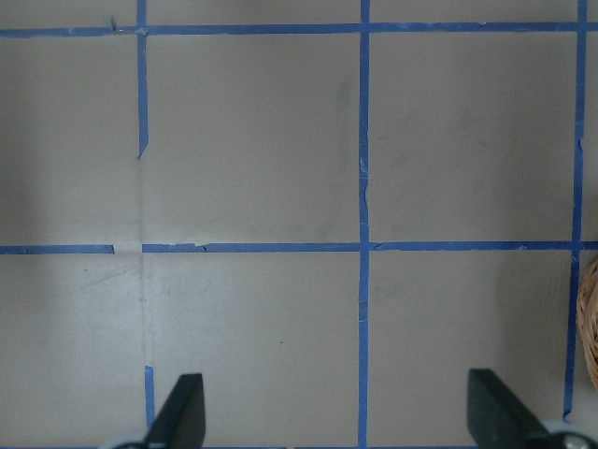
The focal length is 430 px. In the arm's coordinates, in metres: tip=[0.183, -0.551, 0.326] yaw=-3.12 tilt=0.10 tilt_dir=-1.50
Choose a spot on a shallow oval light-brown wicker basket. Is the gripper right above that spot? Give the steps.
Shallow oval light-brown wicker basket: pixel (584, 312)
Spot straight below the gripper: (314, 273)
Offset right in the image ~ 0.283 m
Offset up in the image ~ -0.045 m
Image right, in the arm's axes = (cos(yaw), sin(yaw)) = (cos(-3.12), sin(-3.12)) = (-1.000, -0.022)
Image up, in the arm's axes = (-sin(yaw), cos(yaw)) = (0.022, -1.000)
Move = offset right * image right + offset up * image up = 0.283 * (-1.000, -0.022) + (-0.045) * (0.022, -1.000) = (-0.284, 0.039) m
Target = tip + move = (0.183, -0.551) + (-0.284, 0.039) = (-0.101, -0.512) m
Length of the move = sqrt((-0.284)**2 + 0.039**2) = 0.287 m
Lined up (within 0.02 m)? 0.287 >= 0.02, so no
